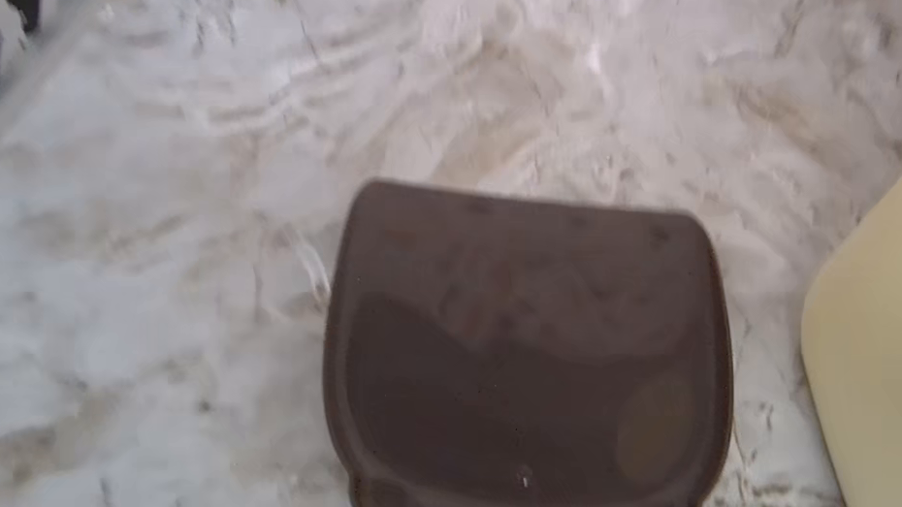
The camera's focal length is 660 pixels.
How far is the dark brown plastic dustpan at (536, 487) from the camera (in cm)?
24.0
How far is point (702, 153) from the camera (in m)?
0.337
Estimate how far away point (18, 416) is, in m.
0.245
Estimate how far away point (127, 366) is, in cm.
25.8
